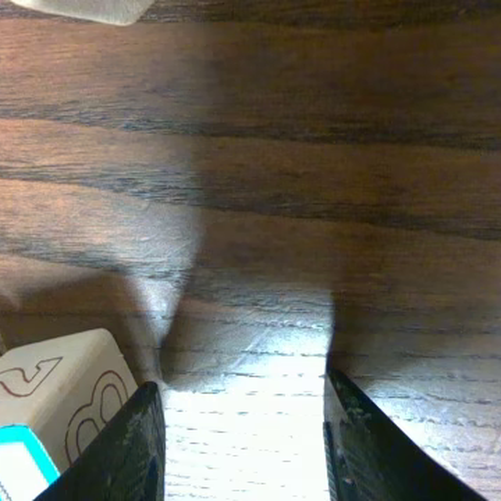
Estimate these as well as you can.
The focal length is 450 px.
Prompt: In 3D, how far are the fingertips from the block @ (7, 437)?
Response: about 1.7 inches

